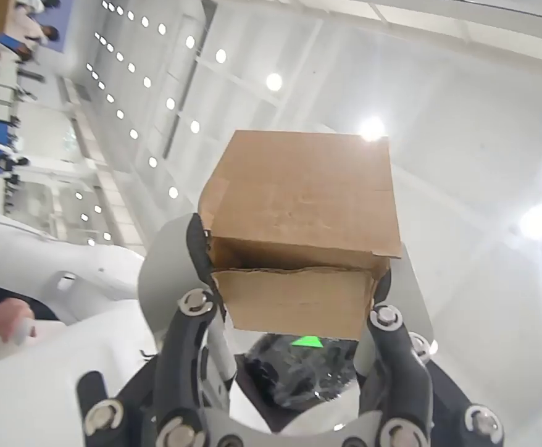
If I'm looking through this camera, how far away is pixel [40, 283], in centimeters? 40.8 centimeters
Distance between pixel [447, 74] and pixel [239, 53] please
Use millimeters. 4998 millimeters
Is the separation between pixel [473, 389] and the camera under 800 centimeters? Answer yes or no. Yes
